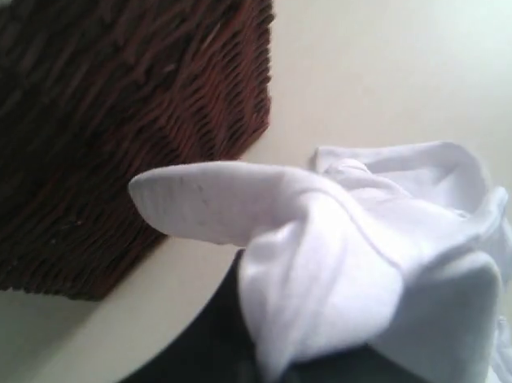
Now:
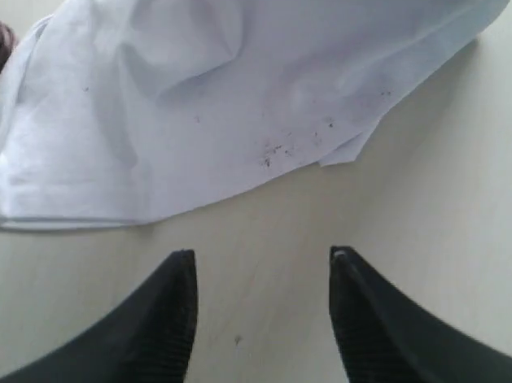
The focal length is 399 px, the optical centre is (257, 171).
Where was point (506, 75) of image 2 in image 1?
out of view
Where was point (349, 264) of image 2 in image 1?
on the gripper
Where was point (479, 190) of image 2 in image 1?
out of view
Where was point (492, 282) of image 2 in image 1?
out of view
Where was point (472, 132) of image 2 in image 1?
out of view
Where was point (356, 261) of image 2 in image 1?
on the gripper
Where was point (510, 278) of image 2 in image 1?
out of view
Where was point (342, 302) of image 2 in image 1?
on the gripper
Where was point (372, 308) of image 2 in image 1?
on the gripper
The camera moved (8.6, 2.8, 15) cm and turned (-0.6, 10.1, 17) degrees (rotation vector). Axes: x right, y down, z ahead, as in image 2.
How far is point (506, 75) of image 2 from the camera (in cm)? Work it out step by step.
Same point in image 1: out of view, so can't triangulate
Depth by eye ≈ 28.9 cm
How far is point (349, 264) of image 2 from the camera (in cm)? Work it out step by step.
Same point in image 1: it moves with the camera, so can't triangulate
Depth by eye ≈ 10.2 cm
